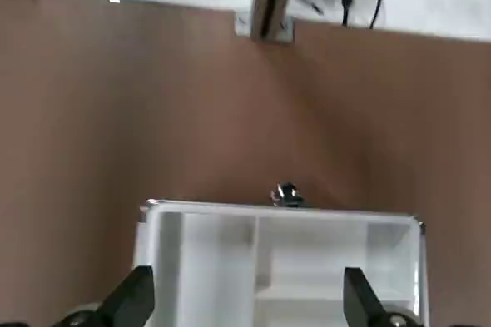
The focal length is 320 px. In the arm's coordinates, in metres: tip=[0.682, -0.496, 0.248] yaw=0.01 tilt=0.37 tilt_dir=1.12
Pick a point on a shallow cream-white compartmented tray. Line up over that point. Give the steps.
Shallow cream-white compartmented tray: pixel (248, 276)
Spot straight below the gripper: (233, 252)
Offset right in the image ~ 0.016 m
Offset up in the image ~ -0.023 m
Image right, in the arm's axes = (cos(yaw), sin(yaw)) = (cos(0.01), sin(0.01)) = (1.000, 0.010)
Image up, in the arm's axes = (-sin(yaw), cos(yaw)) = (-0.010, 1.000)
Move = offset right * image right + offset up * image up = 0.016 * (1.000, 0.010) + (-0.023) * (-0.010, 1.000) = (0.016, -0.023) m
New position = tip + move = (0.682, -0.496) + (0.016, -0.023) = (0.698, -0.519) m
Length of the move = sqrt(0.016**2 + (-0.023)**2) = 0.028 m
Already lined up (within 0.02 m)? 0.028 >= 0.02, so no
